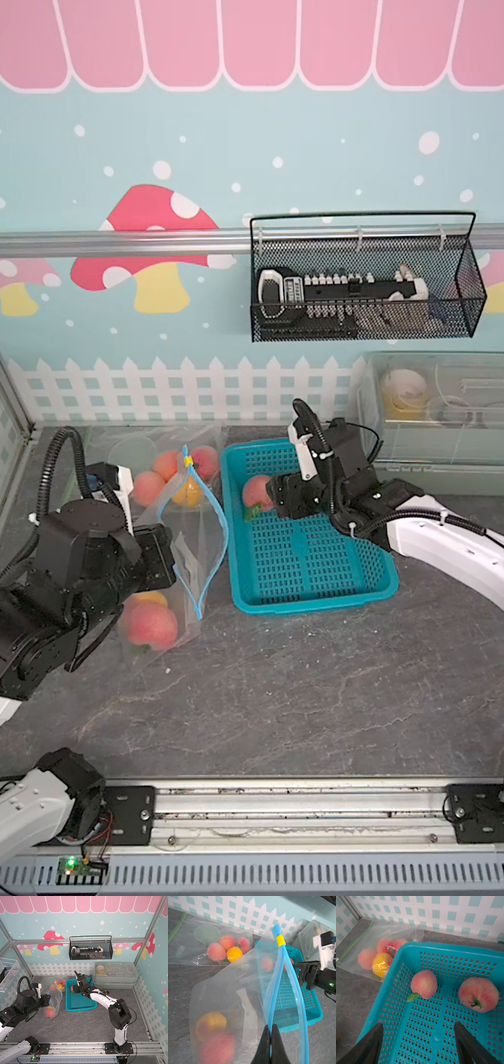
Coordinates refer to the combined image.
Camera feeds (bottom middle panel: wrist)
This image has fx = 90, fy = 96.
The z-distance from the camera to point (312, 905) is 45.0 cm.
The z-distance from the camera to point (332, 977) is 19.7 cm.
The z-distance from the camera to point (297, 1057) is 36.0 cm.
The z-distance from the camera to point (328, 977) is 20.4 cm.
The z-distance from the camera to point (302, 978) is 23.7 cm.
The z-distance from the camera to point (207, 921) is 51.8 cm.
